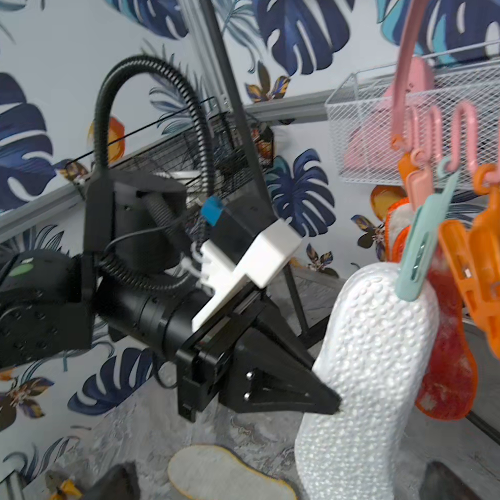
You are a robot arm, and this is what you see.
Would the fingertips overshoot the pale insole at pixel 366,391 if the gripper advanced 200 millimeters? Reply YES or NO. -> YES
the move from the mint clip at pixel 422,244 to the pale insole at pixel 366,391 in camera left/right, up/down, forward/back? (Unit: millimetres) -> 17 millimeters left, 90 millimeters down and 53 millimeters forward
